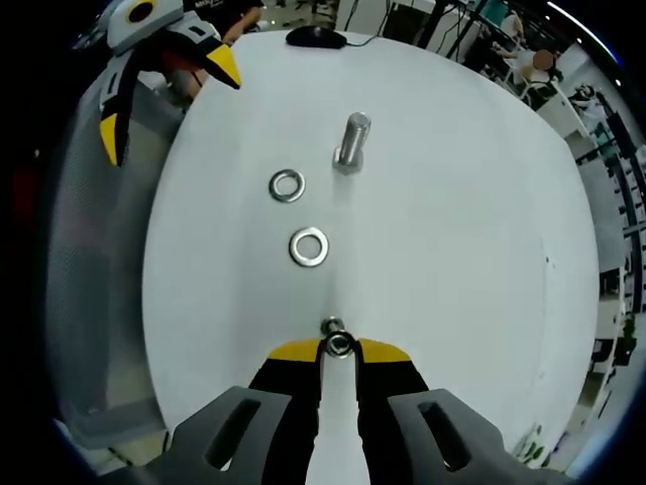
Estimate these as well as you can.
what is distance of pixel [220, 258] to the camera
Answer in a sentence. The range from the camera to pixel [220, 258] is 183 mm.
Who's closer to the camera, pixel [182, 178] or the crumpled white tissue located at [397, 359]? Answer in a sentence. I don't see the crumpled white tissue anywhere in the frame.
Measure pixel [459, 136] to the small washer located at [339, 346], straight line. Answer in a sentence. A straight line from pixel [459, 136] to the small washer located at [339, 346] would be 312 mm long.
